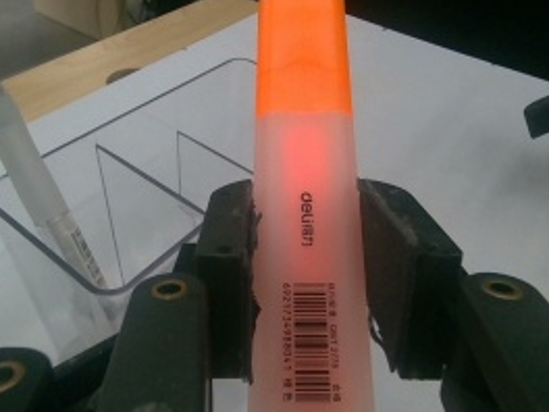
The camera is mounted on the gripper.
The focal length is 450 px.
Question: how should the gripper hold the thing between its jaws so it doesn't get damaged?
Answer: gently, without squeezing too hard

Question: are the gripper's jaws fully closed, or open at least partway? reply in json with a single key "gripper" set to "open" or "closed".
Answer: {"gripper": "open"}

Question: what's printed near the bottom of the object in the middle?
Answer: there's a barcode of dark stripes with digits next to it.

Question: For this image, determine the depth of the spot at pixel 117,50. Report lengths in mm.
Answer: Roughly 465 mm

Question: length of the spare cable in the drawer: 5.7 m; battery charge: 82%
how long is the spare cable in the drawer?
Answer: the spare cable is 5.7 m long.

